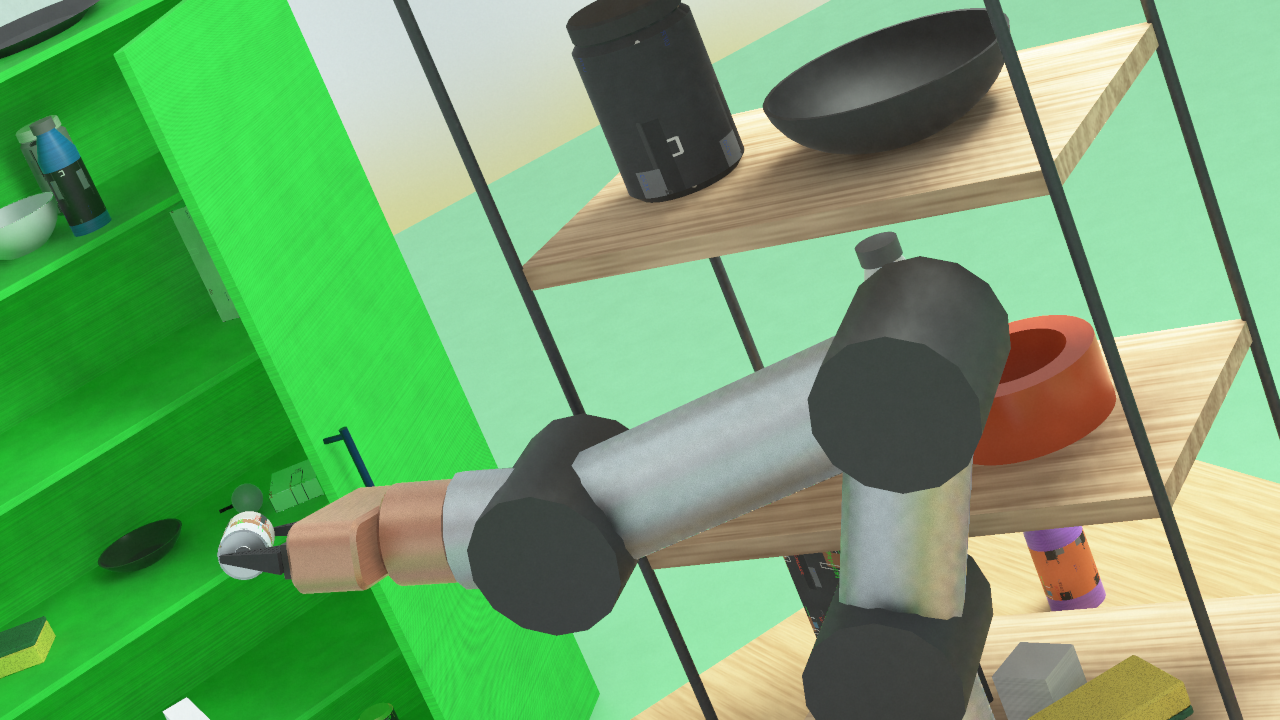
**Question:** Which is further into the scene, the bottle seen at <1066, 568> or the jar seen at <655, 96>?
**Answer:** bottle

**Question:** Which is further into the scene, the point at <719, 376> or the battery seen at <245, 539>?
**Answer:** point at <719, 376>

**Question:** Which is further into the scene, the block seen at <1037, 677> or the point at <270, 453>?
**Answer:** point at <270, 453>

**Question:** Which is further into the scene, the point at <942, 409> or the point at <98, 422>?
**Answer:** point at <98, 422>

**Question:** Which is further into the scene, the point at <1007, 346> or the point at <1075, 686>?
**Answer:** point at <1075, 686>

